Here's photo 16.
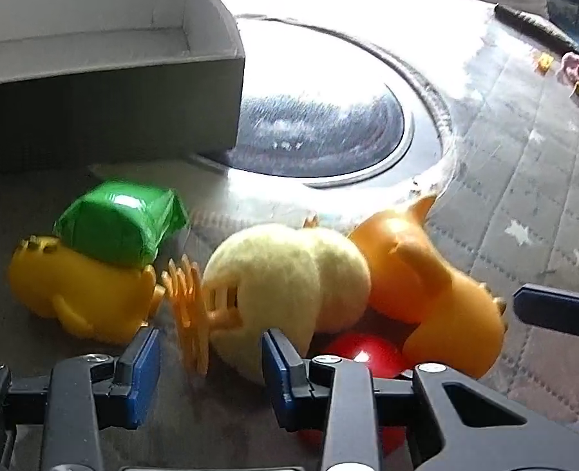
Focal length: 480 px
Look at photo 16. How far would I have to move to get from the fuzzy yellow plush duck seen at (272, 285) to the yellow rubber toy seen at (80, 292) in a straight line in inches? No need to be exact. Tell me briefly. 3 inches or so.
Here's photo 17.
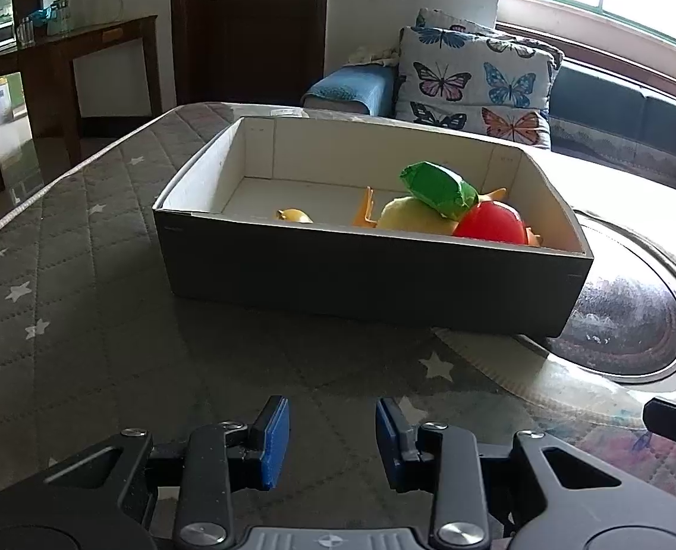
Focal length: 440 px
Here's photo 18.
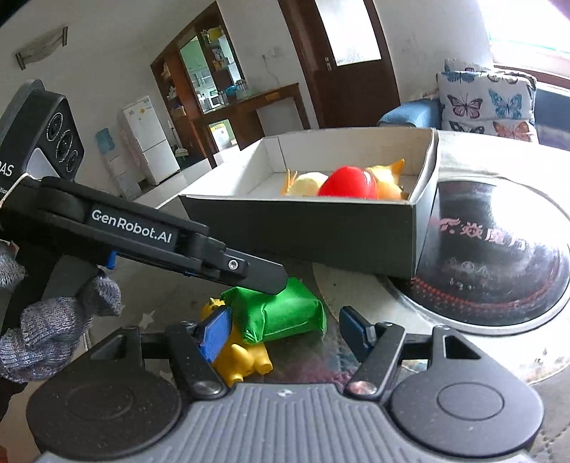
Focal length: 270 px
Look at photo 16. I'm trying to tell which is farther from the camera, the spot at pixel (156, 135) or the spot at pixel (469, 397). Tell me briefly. the spot at pixel (156, 135)
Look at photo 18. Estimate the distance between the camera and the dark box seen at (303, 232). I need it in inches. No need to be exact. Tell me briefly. Roughly 9 inches from the viewpoint.
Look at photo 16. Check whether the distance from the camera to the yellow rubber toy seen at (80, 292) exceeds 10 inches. nope
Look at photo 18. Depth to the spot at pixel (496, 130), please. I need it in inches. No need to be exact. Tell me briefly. That's 38 inches.
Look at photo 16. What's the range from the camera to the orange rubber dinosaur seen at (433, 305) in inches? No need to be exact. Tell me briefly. I'd say 8 inches.
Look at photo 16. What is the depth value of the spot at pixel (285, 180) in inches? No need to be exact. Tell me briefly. It's roughly 12 inches from the lens.
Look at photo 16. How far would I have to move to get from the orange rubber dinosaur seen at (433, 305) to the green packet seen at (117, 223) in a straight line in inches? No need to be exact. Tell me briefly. Approximately 5 inches.
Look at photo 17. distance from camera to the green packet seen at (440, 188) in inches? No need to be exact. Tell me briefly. Estimated at 11 inches.
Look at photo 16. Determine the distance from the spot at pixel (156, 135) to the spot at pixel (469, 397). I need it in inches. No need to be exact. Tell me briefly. About 9 inches apart.
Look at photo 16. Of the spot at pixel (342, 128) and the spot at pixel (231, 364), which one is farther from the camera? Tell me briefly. That would be the spot at pixel (342, 128).
